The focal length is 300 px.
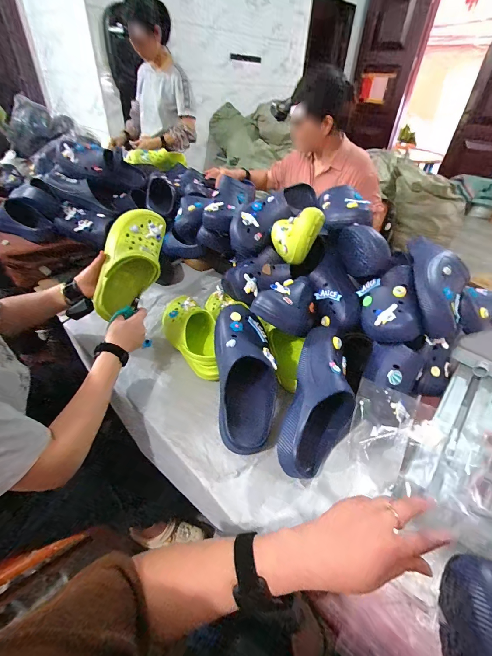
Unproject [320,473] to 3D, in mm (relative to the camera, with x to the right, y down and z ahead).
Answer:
(134, 262, 542)

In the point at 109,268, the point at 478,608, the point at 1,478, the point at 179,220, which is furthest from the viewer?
the point at 179,220

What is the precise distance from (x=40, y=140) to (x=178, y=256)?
1.506 meters

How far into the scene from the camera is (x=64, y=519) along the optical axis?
0.648 metres

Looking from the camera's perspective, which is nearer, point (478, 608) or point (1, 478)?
point (478, 608)

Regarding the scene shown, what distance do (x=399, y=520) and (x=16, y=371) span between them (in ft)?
2.198

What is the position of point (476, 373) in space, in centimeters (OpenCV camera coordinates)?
(50.2, 9.9, 65.6)

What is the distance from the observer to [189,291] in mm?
1018

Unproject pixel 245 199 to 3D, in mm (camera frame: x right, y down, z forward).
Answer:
(-2, -423, 987)

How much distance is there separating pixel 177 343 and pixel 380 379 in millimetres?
459

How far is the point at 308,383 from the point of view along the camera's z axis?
0.565 meters

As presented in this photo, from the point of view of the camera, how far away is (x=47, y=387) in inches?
39.97

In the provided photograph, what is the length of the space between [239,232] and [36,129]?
1.760 metres

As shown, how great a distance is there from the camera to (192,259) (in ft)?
3.507

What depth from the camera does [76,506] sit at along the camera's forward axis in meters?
0.656

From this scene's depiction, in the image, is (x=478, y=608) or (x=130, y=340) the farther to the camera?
(x=130, y=340)

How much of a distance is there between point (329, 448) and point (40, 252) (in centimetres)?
99.8

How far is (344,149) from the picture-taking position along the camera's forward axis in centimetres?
126.6

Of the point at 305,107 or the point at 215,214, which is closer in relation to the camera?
the point at 215,214

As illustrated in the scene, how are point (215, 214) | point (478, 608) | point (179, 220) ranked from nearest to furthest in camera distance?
1. point (478, 608)
2. point (215, 214)
3. point (179, 220)

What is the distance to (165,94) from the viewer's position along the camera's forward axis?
5.564ft

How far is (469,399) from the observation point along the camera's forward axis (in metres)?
0.623

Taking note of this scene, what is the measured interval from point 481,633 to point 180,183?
163.7cm
